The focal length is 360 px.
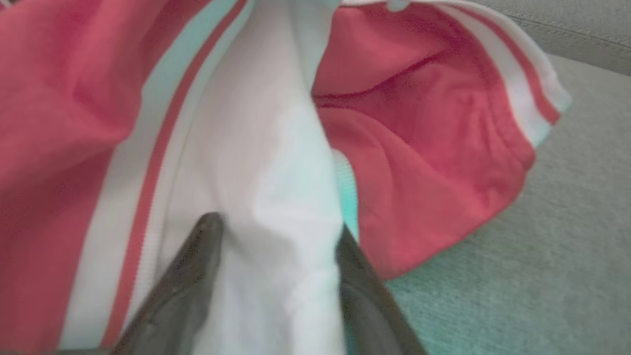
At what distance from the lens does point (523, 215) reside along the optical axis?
0.446 feet

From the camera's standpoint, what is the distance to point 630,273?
0.416 feet

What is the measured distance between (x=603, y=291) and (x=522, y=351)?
0.04 metres

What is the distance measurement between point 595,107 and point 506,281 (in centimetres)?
13.4

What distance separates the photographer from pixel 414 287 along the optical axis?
11.0 cm

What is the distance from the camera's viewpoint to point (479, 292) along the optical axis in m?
0.11

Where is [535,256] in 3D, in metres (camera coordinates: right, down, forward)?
(0.071, 0.026, 0.125)

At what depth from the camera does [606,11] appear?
0.37 m

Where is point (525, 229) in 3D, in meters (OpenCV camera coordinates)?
(0.072, 0.018, 0.131)

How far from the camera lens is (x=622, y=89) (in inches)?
8.71

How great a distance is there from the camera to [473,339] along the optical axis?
0.10 m

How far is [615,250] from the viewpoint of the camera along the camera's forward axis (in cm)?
13.3

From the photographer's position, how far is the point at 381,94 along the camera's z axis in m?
0.15

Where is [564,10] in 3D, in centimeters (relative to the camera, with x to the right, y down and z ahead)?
(23.1, -15.6, 36.6)
